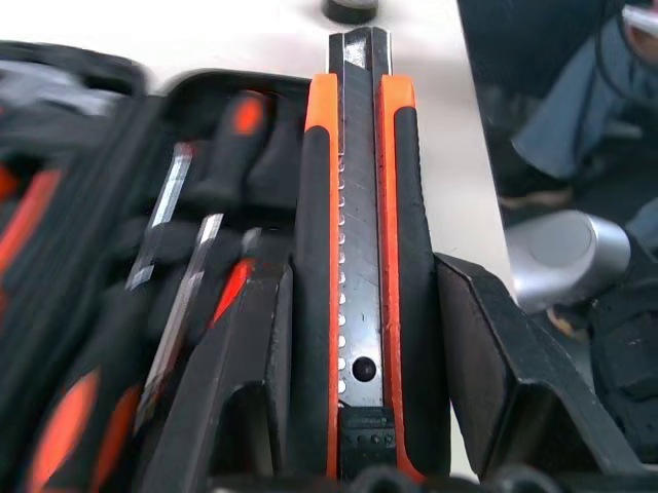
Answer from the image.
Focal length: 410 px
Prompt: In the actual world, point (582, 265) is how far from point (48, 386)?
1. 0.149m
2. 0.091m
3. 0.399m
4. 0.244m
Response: 3. 0.399m

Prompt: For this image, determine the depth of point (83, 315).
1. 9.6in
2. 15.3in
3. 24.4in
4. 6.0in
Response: 4. 6.0in

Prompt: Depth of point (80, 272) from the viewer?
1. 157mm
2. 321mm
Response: 1. 157mm

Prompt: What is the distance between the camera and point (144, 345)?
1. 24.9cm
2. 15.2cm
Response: 2. 15.2cm

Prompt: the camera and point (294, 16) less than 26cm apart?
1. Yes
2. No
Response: 2. No

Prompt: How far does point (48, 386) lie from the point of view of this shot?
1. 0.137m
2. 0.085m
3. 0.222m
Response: 1. 0.137m

